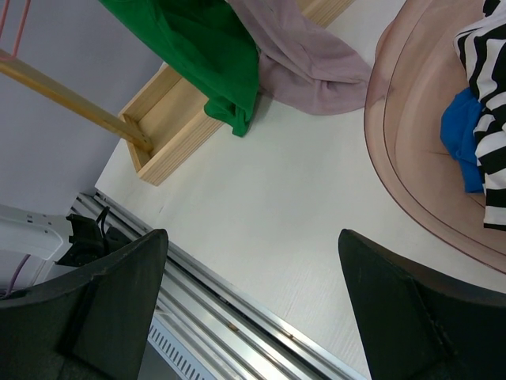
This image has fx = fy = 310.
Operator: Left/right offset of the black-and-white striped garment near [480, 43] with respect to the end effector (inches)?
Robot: From here, 9.9 in to the right.
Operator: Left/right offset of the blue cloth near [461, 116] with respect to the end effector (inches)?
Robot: From here, 9.7 in to the right.
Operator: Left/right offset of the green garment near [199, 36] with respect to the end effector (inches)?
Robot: From here, 3.3 in to the left.
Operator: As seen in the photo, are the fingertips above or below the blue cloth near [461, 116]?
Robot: The fingertips appear below the blue cloth near [461, 116] in the photo.
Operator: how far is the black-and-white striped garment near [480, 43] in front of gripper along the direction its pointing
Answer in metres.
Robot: Around 0.265 m forward.
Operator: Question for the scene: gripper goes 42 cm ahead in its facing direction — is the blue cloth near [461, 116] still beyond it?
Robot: No
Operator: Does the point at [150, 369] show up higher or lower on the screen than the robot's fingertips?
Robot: The point at [150, 369] is lower in the photo.
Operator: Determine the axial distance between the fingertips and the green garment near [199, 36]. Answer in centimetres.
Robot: Estimated 40.6 cm.
